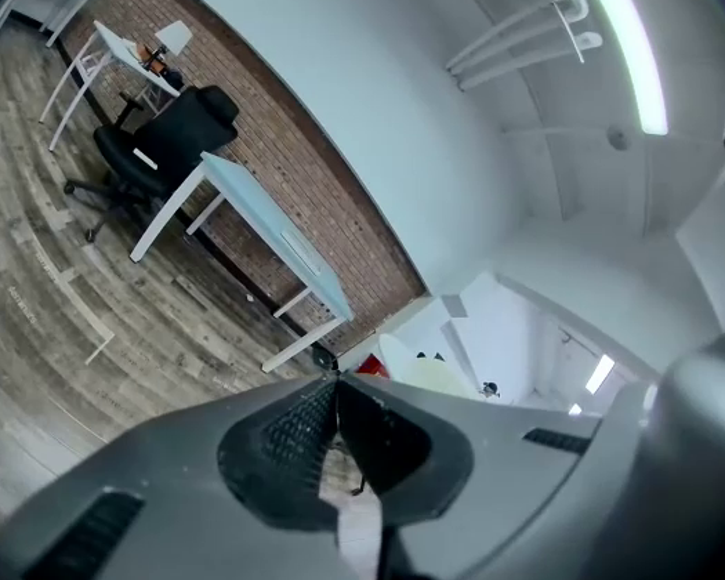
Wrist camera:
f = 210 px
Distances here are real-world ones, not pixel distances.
### Straight-line distance, the spot at column 475, row 374 to the spot at column 252, row 184? Round it. Don't use digits.
Four hundred forty-two centimetres.

### camera distance: the spot at column 500, row 294 less than the spot at column 361, row 452?
Nope.

### i need the depth for the spot at column 274, row 305
Round it. Don't use digits.
Two hundred seven centimetres.

### depth check: the spot at column 156, row 274 beyond the spot at column 475, row 374?
Nope.

